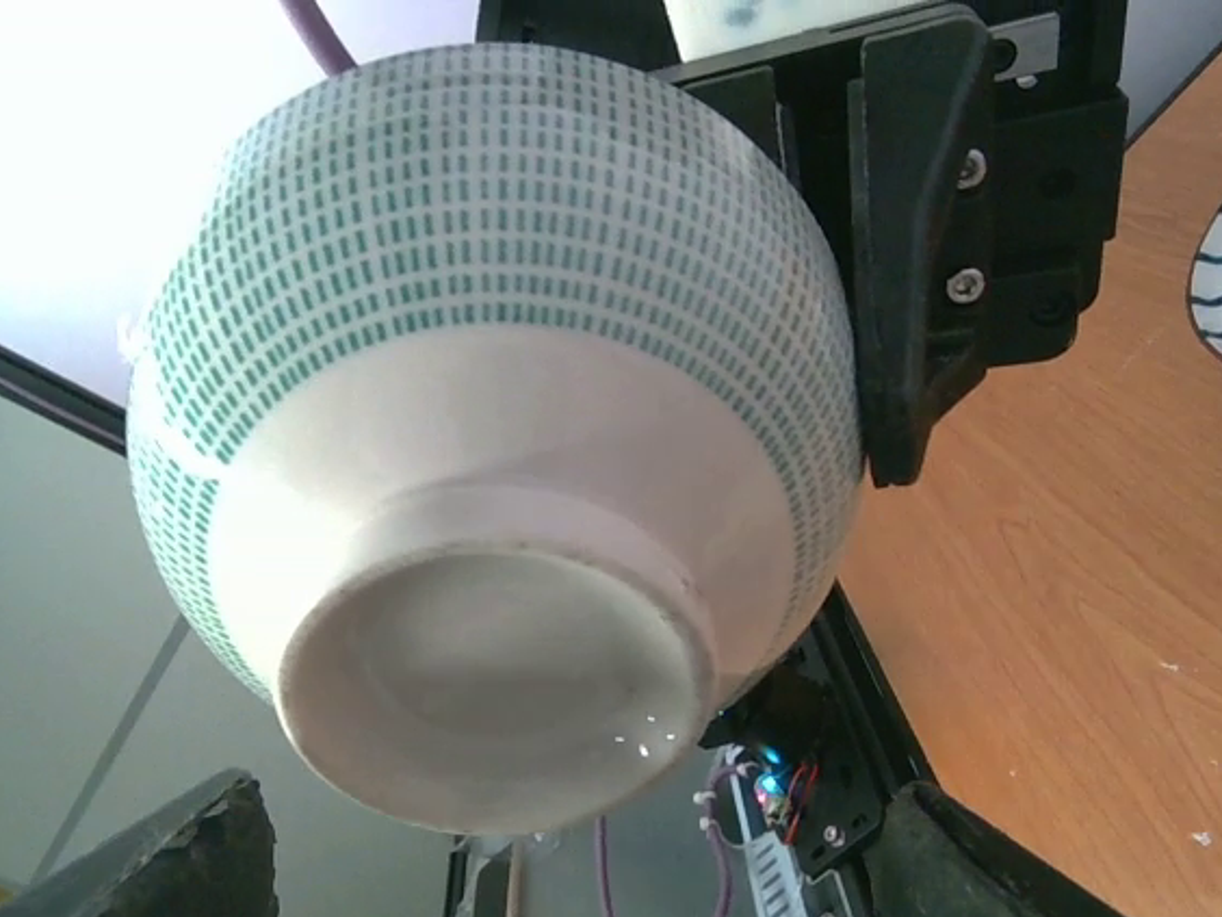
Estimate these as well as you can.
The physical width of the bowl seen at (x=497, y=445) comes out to 9.7 centimetres.
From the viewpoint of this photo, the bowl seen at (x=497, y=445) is 8.9 centimetres away.
